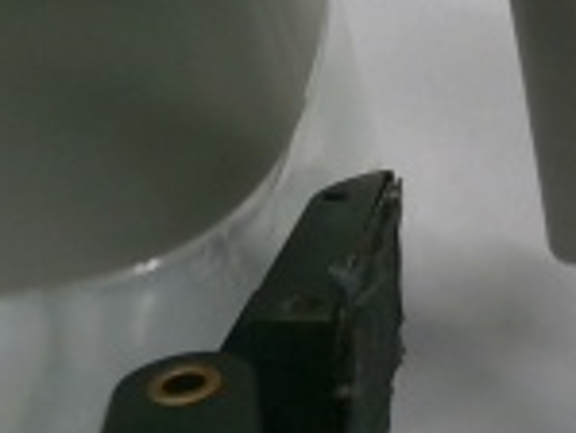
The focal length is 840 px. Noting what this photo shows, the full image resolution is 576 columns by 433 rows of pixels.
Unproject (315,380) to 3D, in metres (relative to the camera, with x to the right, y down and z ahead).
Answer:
(0.003, 0.014, 0.075)

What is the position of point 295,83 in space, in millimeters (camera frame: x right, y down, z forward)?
(1, -15, 95)

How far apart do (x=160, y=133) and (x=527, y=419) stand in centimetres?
8.9

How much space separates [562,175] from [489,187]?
5.9 cm

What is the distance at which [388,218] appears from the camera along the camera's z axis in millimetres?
97

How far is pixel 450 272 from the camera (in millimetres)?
161

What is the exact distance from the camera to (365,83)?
198mm

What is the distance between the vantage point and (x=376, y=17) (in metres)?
0.21

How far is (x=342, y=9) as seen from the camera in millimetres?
215

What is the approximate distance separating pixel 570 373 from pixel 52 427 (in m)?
0.09

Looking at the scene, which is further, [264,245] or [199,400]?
[264,245]

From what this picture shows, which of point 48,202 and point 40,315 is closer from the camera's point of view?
point 48,202

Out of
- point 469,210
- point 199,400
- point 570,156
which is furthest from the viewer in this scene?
point 469,210

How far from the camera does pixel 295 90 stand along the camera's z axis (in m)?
0.10

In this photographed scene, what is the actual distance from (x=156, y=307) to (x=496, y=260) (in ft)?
0.22

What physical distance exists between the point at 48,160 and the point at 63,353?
10.2 cm

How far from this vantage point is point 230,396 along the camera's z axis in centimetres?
7.1

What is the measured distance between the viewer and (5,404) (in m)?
0.17

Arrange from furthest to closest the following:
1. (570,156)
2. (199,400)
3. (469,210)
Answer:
(469,210) → (570,156) → (199,400)

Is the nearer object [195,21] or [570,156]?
[195,21]

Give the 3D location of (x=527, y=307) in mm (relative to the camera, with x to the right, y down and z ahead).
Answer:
(45, 17, 152)

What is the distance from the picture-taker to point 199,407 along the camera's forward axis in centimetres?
7.1
